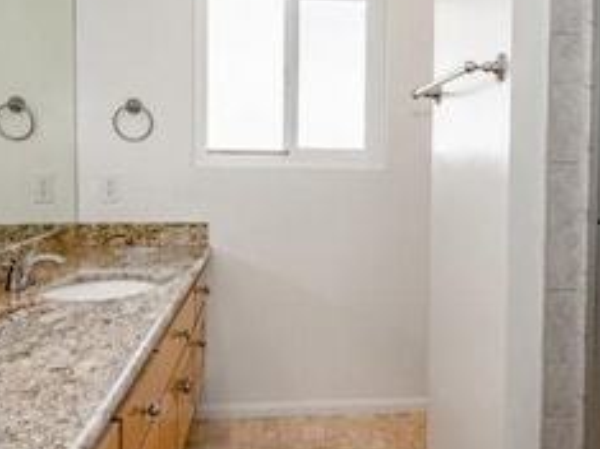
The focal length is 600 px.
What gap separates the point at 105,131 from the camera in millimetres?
2722

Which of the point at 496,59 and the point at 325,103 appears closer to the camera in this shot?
the point at 496,59

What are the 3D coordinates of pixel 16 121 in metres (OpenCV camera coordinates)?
(-0.98, -0.38, 2.20)

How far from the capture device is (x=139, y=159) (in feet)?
9.03

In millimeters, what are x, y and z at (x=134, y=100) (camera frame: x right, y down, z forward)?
(-712, -562, 2708)

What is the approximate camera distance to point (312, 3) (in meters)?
2.77

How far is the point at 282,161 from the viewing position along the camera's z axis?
2.81 meters

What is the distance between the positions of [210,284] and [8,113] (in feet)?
3.66

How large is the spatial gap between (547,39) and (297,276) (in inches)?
69.4

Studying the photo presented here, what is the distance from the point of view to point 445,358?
190cm

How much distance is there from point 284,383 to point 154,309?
1348mm

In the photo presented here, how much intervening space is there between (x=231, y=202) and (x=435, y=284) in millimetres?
1146

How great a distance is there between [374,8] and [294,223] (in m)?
1.08

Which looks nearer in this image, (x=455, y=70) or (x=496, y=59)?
(x=496, y=59)

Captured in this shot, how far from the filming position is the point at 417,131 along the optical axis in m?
2.78

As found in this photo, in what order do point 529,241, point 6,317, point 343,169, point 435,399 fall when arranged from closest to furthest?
point 529,241 → point 6,317 → point 435,399 → point 343,169

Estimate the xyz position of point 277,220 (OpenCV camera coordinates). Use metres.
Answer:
(-0.08, -0.03, 2.82)

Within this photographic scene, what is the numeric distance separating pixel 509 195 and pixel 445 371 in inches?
29.8

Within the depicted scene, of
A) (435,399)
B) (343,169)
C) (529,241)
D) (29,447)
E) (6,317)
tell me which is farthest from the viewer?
(343,169)

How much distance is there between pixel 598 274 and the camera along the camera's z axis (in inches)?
54.4

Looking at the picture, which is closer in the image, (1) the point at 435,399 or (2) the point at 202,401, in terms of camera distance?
(1) the point at 435,399

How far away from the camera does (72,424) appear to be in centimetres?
99

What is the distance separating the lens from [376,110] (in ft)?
9.22
